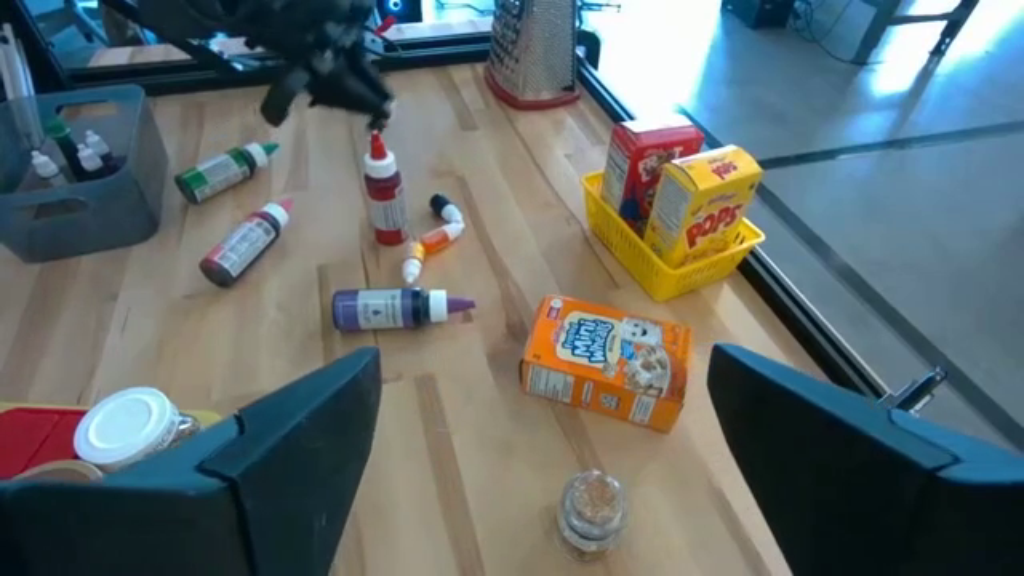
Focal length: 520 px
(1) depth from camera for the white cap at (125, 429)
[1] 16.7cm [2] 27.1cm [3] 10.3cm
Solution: 2
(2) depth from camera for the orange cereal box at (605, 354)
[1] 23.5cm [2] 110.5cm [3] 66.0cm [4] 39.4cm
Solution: 4
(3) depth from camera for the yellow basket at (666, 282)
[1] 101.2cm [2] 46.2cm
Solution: 2
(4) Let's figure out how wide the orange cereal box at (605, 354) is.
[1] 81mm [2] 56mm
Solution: 1
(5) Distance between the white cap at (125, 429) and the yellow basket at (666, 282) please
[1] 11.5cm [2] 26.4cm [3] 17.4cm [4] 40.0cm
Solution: 4
